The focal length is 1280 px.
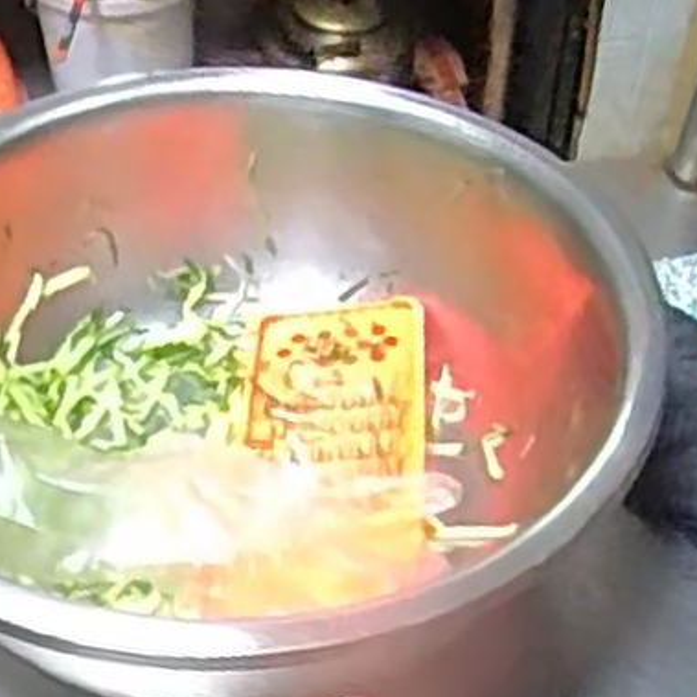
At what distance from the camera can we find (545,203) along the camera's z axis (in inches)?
22.92

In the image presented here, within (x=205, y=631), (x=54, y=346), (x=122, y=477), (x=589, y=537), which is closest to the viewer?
(x=205, y=631)

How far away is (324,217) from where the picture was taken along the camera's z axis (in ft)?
2.143

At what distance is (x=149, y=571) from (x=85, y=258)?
22.4 centimetres

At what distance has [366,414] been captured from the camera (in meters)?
0.600

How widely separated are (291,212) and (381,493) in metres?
0.189

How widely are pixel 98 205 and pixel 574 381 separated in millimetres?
245

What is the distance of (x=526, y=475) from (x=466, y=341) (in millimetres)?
82

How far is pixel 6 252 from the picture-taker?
1.992 feet

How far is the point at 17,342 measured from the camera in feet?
2.030

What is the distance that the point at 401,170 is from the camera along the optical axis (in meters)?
0.630

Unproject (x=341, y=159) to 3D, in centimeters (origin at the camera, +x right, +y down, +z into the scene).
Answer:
(-0.4, -9.4, 64.0)

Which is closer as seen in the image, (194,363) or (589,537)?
(589,537)

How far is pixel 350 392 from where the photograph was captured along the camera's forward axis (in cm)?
61.3

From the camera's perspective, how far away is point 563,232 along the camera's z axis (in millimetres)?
579

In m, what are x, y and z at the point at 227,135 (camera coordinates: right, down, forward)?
(-0.061, -0.107, 0.643)

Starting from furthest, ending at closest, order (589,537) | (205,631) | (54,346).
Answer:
1. (54,346)
2. (589,537)
3. (205,631)

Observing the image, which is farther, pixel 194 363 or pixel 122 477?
pixel 194 363

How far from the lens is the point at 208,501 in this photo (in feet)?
1.500

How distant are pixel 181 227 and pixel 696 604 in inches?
12.13

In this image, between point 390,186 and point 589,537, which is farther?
point 390,186

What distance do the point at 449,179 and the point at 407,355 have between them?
8.8 cm

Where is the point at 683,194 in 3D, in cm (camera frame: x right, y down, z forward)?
(20.8, -9.6, 80.0)
